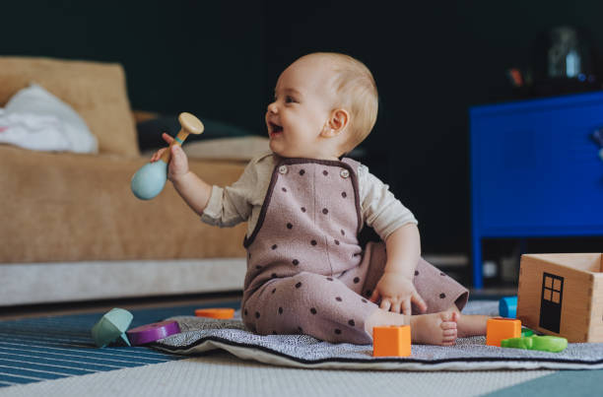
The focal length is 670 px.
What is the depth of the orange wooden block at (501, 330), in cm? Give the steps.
Endpoints: (486, 332), (521, 332)
Actual size ≈ 4.9 cm
Size in the image = 521 − 486 = 35 px
Distance = focal length × actual size / size in the image = 670 × 4.9 / 35 = 93.8 cm
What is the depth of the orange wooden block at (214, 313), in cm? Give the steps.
Endpoints: (194, 313), (235, 313)
Actual size ≈ 8.1 cm
Size in the image = 235 − 194 = 41 px
Distance = focal length × actual size / size in the image = 670 × 8.1 / 41 = 132.4 cm
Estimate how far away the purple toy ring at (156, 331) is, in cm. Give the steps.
Endpoints: (127, 339), (178, 324)
Actual size ≈ 8.0 cm
Size in the image = √((178 − 127)² + (339 − 324)²) = 53 px
Distance = focal length × actual size / size in the image = 670 × 8.0 / 53 = 101.1 cm
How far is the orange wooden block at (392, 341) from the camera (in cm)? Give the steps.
Endpoints: (372, 342), (411, 342)
Actual size ≈ 4.7 cm
Size in the image = 411 − 372 = 39 px
Distance = focal length × actual size / size in the image = 670 × 4.7 / 39 = 80.7 cm
